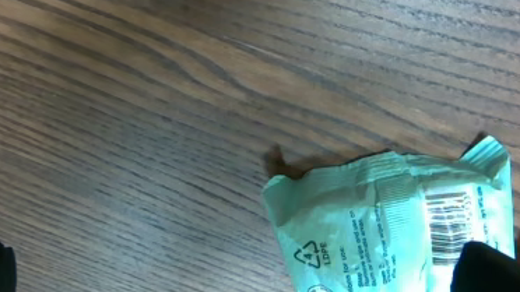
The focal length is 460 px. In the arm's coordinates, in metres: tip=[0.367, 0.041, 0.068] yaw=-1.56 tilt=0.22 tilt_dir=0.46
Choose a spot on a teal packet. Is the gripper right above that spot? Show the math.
Teal packet: at (378, 218)
Going straight down, the gripper lands at: (242, 143)
Error right in the image ≈ 0.046 m
Error up in the image ≈ -0.015 m
Image right, in the arm's axes = (cos(yaw), sin(yaw)) = (cos(-1.56), sin(-1.56)) = (0.011, -1.000)
Image up, in the arm's axes = (-sin(yaw), cos(yaw)) = (1.000, 0.011)
Move = error right · image right + error up · image up = 0.046 · (0.011, -1.000) + (-0.015) · (1.000, 0.011) = (-0.014, -0.046) m
Target = tip + move = (0.367, 0.041) + (-0.014, -0.046) = (0.353, -0.005) m
Length of the move = √((-0.014)² + (-0.046)²) = 0.048 m
Lined up (within 0.02 m)? 0.048 ≥ 0.02, so no
